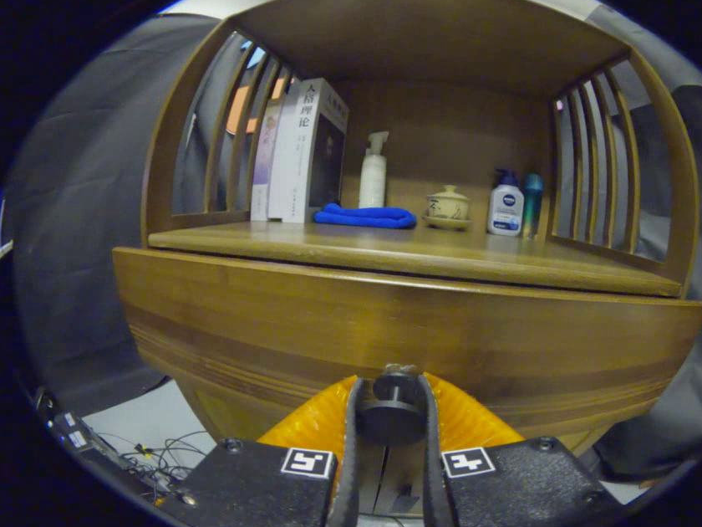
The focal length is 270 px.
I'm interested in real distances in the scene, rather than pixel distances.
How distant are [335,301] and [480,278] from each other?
0.277 ft

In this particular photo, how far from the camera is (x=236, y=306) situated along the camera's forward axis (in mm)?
170

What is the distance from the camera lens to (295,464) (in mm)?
56

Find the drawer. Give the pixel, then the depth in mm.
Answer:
(371, 329), 147 mm

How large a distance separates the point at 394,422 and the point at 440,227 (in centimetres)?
37.0

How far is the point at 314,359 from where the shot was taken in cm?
16.0

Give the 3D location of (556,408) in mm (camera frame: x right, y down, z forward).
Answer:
(146, 125, 125)

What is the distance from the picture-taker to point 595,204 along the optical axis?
26.1 cm

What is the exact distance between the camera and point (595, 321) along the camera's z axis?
11.0cm

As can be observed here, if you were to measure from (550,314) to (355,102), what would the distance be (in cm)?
57.0

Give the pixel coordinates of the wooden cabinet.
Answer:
(399, 249)

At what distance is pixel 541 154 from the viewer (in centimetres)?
39.2

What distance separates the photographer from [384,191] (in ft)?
1.522

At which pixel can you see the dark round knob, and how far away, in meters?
(393, 411), 0.101 meters

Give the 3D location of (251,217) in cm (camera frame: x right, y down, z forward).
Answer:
(-15.9, -8.3, 40.3)

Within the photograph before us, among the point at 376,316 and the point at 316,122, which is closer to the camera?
the point at 376,316

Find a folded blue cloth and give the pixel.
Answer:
(366, 216)

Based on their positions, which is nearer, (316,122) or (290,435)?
(290,435)

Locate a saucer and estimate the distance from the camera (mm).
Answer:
(449, 225), 405 mm

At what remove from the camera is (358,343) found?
150mm

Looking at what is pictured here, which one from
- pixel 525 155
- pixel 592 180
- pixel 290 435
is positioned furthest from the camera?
pixel 525 155

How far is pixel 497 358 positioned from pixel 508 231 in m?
0.361

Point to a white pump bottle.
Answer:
[506, 204]
